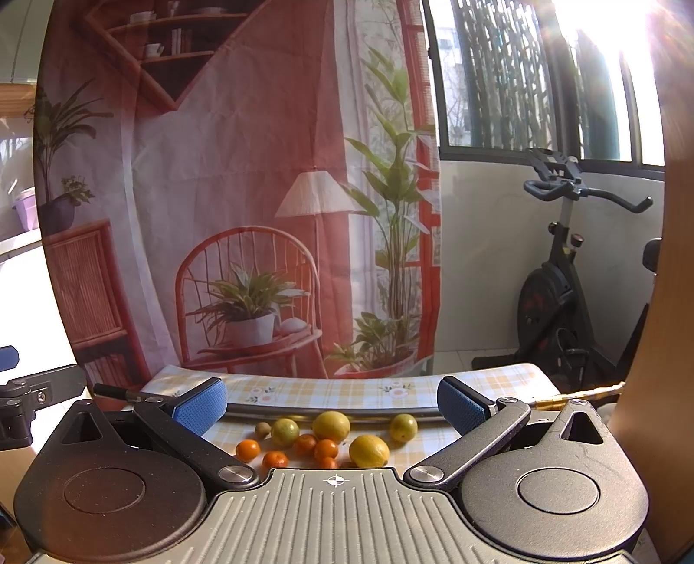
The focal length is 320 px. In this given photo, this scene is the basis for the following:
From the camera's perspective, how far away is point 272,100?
72.0cm

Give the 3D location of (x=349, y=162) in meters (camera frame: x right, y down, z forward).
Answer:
(0.050, -0.404, 0.875)

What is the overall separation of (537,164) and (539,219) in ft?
1.401

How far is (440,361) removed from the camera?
1563 millimetres

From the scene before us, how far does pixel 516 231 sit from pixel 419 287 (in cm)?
70.8

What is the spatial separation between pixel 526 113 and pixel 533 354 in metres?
1.241

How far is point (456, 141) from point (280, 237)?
115.1 cm

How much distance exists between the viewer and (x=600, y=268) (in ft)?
3.234

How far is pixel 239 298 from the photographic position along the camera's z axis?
0.847 metres

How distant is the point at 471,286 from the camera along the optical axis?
4.896 ft

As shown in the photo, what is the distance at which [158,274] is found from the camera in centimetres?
73.0

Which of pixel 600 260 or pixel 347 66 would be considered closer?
pixel 347 66

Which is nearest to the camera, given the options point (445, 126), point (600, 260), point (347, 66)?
point (347, 66)

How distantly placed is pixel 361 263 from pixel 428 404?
1.758 feet

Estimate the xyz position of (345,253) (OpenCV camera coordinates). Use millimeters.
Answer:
(37, -148, 963)

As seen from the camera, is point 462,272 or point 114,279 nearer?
point 114,279

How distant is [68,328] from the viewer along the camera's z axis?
633mm

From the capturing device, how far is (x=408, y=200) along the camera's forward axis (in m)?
1.009

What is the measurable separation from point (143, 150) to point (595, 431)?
866 millimetres

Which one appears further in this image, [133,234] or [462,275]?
[462,275]

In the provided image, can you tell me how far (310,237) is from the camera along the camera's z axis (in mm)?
894

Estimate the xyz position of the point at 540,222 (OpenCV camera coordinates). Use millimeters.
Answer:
(1029, -397, 1332)

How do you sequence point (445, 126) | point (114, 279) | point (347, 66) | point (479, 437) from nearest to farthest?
point (479, 437) → point (114, 279) → point (347, 66) → point (445, 126)
